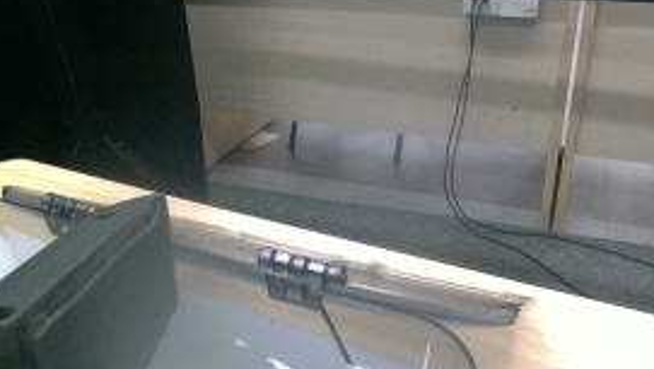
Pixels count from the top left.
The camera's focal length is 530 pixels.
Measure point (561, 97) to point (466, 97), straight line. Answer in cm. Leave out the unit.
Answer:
22.8
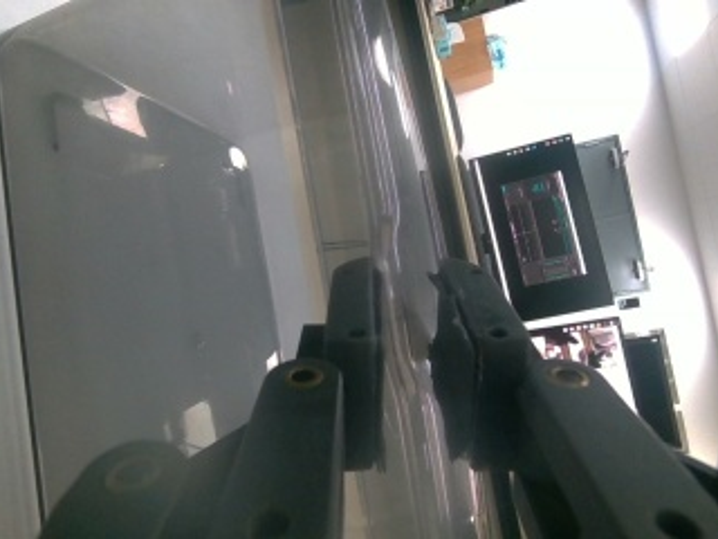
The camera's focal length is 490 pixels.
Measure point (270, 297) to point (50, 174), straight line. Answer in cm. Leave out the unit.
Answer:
14.9
